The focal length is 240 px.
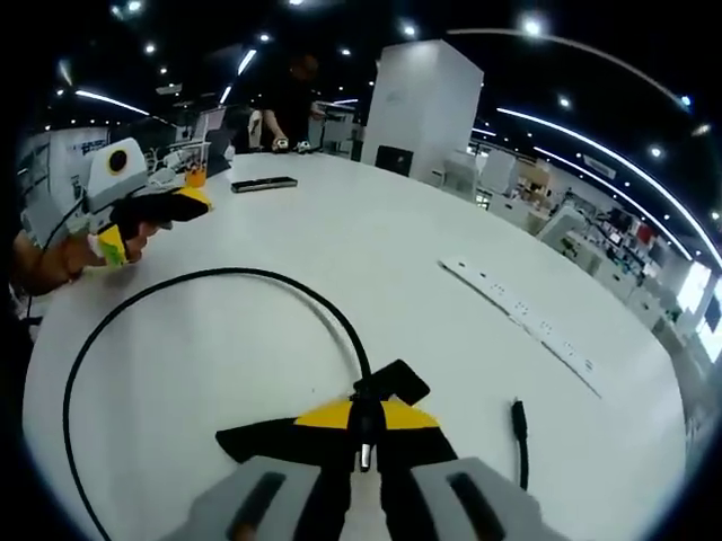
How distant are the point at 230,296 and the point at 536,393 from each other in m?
0.29

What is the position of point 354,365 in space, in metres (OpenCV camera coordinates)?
(-0.006, 0.054, 0.162)

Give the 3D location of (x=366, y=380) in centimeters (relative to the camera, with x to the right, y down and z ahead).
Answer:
(0.2, 5.8, 14.2)

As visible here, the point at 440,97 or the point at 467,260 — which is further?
the point at 440,97

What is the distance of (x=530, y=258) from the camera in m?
0.45

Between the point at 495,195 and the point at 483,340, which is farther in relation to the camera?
the point at 495,195

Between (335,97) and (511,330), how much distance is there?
603.0cm

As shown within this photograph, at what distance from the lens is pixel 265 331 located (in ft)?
0.56

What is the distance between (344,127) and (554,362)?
5882mm

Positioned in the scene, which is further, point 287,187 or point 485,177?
point 485,177

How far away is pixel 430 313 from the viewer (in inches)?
8.82

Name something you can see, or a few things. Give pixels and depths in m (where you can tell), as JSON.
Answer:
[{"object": "white power strip", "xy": [519, 310], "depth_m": 0.255}, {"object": "white desk", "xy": [372, 248], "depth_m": 0.317}, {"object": "black Velcro strap", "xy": [389, 381], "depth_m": 0.154}, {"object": "charging cable", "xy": [229, 271]}]

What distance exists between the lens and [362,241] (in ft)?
1.08

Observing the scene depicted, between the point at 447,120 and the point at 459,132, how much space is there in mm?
302

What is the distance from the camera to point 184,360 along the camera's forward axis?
130 mm

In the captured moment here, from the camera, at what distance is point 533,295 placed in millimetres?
296

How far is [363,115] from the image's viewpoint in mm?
3125

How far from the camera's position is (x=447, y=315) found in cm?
22.6
